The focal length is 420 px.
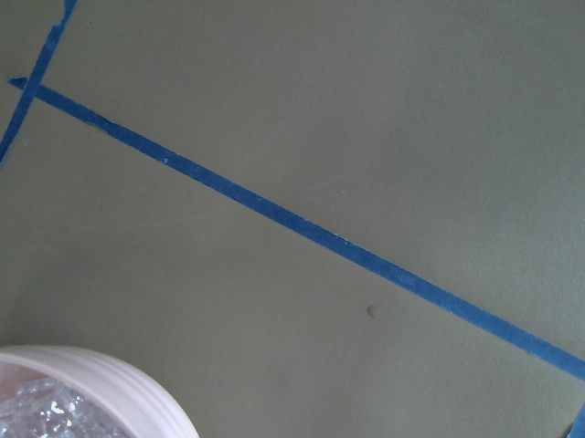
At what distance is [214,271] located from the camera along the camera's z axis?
0.267 metres

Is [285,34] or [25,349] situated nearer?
[25,349]

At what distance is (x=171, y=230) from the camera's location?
0.271m

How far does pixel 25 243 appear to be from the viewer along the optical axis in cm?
28.9

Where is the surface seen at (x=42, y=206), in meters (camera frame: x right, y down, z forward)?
(-0.171, -0.007, 0.287)

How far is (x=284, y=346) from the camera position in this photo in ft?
0.849

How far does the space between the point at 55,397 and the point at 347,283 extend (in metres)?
0.183

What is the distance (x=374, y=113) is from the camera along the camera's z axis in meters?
0.252

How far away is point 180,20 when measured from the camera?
27.2 centimetres

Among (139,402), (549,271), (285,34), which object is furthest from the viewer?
(285,34)

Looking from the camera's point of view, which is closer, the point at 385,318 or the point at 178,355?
the point at 385,318

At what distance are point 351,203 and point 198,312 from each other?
0.118 m

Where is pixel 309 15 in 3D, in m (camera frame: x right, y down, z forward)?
(0.010, -0.124, 0.259)

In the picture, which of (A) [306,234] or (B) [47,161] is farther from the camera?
(B) [47,161]

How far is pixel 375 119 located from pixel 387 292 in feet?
0.337

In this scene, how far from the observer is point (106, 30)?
0.921 feet

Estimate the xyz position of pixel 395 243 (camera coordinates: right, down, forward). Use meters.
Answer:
(0.060, 0.015, 0.249)

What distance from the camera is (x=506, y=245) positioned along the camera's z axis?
239 mm

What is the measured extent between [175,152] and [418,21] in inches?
6.62

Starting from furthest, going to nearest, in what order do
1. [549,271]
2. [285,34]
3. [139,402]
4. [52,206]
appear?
1. [52,206]
2. [285,34]
3. [549,271]
4. [139,402]

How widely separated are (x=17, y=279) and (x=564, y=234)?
1.135ft

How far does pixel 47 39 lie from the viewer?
288mm

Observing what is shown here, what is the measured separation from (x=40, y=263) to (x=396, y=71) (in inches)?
10.36
